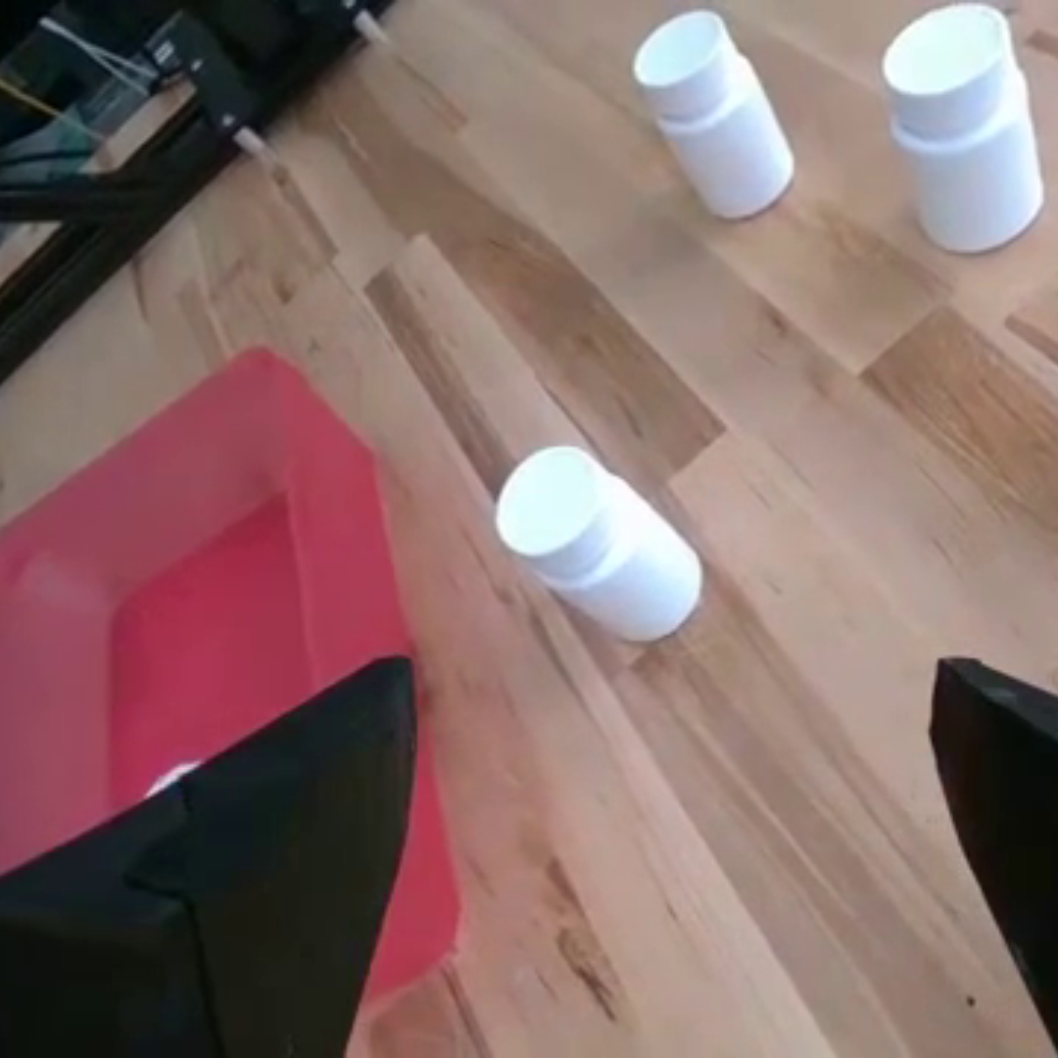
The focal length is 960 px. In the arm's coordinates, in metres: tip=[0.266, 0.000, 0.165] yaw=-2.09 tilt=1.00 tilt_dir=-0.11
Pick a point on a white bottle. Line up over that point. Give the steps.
White bottle: at (598, 545)
Spot straight below the gripper: (1007, 905)
Error right in the picture ≈ -0.081 m
Error up in the picture ≈ 0.095 m
Picture right, in the arm's axes = (cos(yaw), sin(yaw)) = (cos(-2.09), sin(-2.09)) = (-0.496, -0.868)
Picture up, in the arm's axes = (-sin(yaw), cos(yaw)) = (0.868, -0.496)
Move = error right × picture right + error up × picture up = -0.081 × (-0.496, -0.868) + 0.095 × (0.868, -0.496) = (0.123, 0.023) m
New position = tip + move = (0.266, 0.000) + (0.123, 0.023) = (0.389, 0.023) m
Length of the move = √(0.123² + 0.023²) = 0.125 m
Lined up already (within 0.02 m)? 0.125 ≥ 0.02, so no
